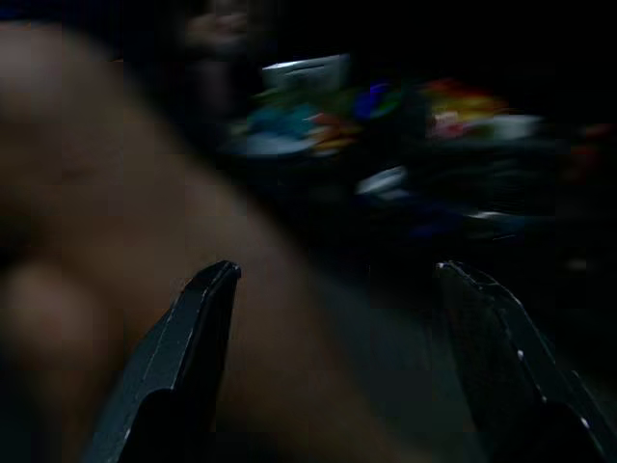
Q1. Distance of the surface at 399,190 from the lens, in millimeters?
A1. The surface at 399,190 sits about 548 millimeters away.

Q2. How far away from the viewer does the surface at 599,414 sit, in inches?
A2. Its depth is about 2.4 inches.

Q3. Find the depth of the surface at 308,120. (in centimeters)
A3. Roughly 90.2 centimeters from the viewpoint.

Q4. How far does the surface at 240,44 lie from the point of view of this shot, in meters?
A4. 0.819 meters or so.

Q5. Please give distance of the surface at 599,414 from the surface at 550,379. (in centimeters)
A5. It's about 0.8 centimeters.

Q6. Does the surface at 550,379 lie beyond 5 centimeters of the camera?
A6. yes

